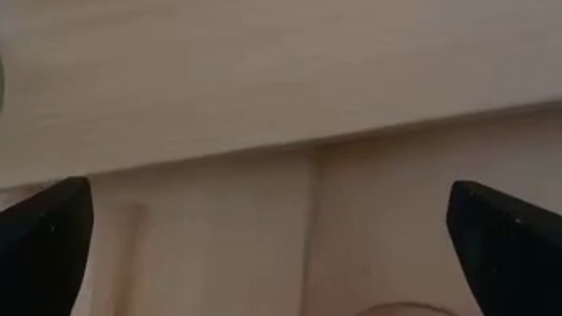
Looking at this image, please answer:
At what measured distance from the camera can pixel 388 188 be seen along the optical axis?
20.6cm

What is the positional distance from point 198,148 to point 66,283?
0.098m

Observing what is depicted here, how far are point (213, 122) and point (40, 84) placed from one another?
0.257ft

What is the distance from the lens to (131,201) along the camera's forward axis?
235 mm

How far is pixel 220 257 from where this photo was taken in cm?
22.1

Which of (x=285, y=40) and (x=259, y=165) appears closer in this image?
(x=285, y=40)

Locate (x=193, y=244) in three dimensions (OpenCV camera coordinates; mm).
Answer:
(-37, 36, 225)

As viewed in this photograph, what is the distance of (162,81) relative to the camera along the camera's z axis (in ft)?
0.628

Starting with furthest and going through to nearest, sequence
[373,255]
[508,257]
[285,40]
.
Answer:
[373,255]
[285,40]
[508,257]

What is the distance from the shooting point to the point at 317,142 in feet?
0.592

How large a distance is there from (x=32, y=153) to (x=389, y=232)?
0.141 metres

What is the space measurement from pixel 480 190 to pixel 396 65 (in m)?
0.075

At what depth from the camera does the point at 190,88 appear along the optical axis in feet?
0.618

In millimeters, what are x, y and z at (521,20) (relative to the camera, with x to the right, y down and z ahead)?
(71, -41, 162)

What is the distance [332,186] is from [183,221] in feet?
0.213

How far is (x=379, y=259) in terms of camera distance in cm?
20.5

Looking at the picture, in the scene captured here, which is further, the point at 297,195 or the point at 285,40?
the point at 297,195

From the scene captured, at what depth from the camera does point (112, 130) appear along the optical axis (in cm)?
19.5

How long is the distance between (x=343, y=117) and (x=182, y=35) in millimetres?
67

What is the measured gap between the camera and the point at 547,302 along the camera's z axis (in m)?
0.085

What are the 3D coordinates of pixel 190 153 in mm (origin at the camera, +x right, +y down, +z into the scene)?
(-32, -2, 186)

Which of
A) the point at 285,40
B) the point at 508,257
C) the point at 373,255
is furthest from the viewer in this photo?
the point at 373,255
